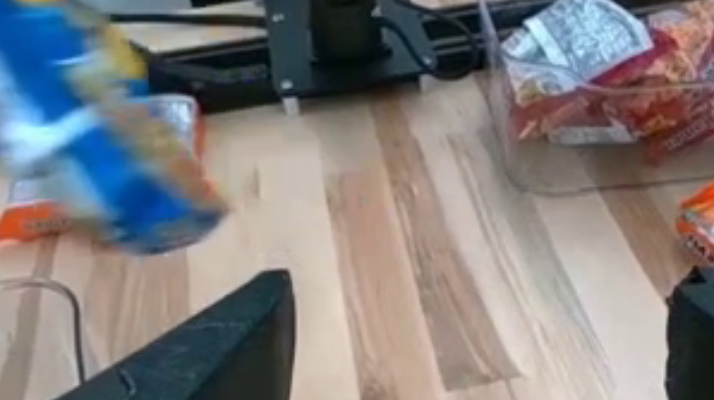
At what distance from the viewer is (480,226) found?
49.4cm

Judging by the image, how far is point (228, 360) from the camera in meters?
0.079

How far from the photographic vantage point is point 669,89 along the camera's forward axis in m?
0.455

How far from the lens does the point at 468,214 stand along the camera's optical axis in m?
0.503

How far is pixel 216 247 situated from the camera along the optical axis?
1.672 feet

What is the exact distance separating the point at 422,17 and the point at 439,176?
0.627 feet

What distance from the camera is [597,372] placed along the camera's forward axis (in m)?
0.402

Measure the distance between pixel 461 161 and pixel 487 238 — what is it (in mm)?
79

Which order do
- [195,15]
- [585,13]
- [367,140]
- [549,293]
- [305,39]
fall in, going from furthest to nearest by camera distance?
[195,15] → [305,39] → [367,140] → [585,13] → [549,293]

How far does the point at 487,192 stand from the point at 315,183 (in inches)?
4.70

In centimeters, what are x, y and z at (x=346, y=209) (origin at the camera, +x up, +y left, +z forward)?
(-0.6, 0.6, 52.2)

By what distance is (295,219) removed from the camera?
20.47 inches

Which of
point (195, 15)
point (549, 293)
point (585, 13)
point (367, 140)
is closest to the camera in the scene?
point (549, 293)

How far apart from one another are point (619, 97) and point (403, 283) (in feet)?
0.573

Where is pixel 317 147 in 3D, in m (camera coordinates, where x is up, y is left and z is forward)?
(0.039, 0.028, 0.576)

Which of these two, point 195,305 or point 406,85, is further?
point 406,85

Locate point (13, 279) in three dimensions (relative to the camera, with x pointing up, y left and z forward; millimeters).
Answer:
(-50, 218, 512)

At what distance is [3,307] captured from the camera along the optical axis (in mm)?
493

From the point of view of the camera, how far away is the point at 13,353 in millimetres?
464

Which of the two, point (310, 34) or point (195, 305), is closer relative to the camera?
point (195, 305)

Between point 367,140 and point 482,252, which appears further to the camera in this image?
point 367,140

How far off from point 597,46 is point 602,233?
0.118 metres

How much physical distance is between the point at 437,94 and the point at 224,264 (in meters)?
0.221
